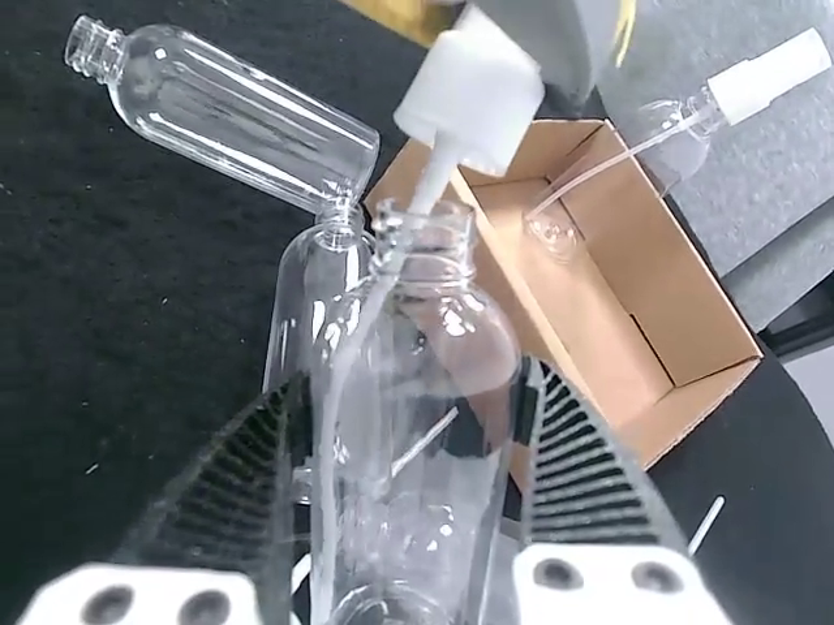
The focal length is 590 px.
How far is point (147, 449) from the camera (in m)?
0.181
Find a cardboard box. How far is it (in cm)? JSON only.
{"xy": [635, 319], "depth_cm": 34.9}
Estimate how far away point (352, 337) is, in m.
0.124
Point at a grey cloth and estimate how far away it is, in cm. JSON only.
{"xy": [762, 179], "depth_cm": 43.7}
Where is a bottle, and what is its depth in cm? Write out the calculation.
Location: (196, 100)
Edge pixels: (193, 157), (241, 62)
Size in the image = sqrt((241 - 193)^2 + (157 - 62)^2) = 106 px
Actual size ≈ 3.9 cm
Depth = focal length * actual size / size in the image = 590 * 3.9 / 106 = 21.7 cm
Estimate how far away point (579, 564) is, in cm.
8.1
